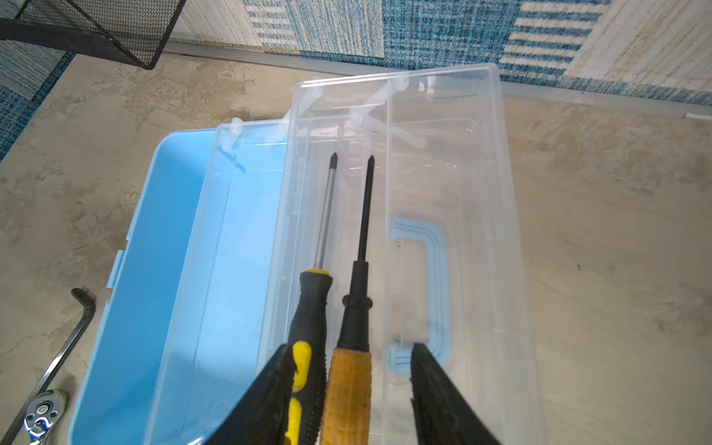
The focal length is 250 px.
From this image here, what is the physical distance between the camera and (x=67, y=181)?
37.8 cm

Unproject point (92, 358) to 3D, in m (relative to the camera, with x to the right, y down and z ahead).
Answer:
(-0.211, 0.106, 0.204)

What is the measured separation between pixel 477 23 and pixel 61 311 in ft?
1.921

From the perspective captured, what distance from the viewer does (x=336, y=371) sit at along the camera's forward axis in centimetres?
11.7

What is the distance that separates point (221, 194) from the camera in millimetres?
313

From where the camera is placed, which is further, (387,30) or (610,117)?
(387,30)

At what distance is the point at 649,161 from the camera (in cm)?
23.4

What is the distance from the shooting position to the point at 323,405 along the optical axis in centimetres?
11.6

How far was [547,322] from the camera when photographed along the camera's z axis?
0.213 metres

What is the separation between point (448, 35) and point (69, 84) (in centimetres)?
64.2

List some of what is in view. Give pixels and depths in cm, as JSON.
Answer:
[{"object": "black-and-yellow-handled screwdriver", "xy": [313, 304], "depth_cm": 13.1}, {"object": "orange-handled screwdriver", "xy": [353, 307], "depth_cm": 12.9}]

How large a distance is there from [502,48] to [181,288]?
1.447 feet

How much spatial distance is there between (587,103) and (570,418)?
0.285 m

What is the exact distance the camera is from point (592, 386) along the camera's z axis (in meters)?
0.196

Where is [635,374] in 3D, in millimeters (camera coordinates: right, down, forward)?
(219, 112, 193)

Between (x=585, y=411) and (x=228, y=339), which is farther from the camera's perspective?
(x=228, y=339)

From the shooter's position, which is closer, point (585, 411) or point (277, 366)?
point (277, 366)

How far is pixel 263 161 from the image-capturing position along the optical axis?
29.1cm
